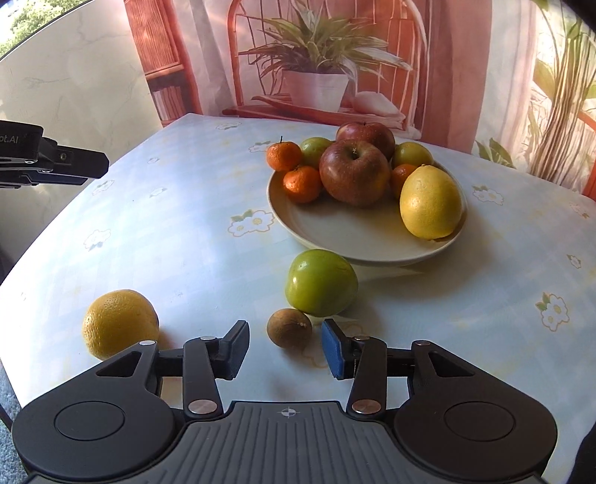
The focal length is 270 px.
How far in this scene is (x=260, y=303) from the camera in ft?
0.696

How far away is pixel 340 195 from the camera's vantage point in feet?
0.793

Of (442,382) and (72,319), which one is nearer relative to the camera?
(442,382)

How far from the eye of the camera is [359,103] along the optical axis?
46.5 cm

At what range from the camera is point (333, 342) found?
0.106 m

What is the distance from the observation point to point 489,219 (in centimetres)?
23.9

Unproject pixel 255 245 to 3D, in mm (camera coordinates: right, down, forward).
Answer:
(-27, -13, 254)

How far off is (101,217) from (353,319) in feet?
1.155

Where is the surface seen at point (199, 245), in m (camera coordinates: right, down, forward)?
(-0.083, -0.014, 0.263)

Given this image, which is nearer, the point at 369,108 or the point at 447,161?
the point at 447,161

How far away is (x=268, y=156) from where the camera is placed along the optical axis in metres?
0.266

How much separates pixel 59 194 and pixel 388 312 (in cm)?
118.2

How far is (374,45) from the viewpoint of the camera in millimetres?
363

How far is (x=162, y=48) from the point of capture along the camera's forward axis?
20.30 inches

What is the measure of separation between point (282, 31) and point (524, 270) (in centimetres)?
55.6

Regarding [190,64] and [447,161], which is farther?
[190,64]

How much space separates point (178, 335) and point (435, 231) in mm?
220

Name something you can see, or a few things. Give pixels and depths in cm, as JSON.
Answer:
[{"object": "green apple", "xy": [320, 281], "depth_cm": 17.1}, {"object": "big yellow citrus", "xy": [430, 201], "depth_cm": 19.2}, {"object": "small brown fruit", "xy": [290, 328], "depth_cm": 17.0}, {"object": "cream plate", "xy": [335, 238], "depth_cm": 24.0}, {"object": "yellow-orange citrus", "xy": [117, 322], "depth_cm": 15.7}]
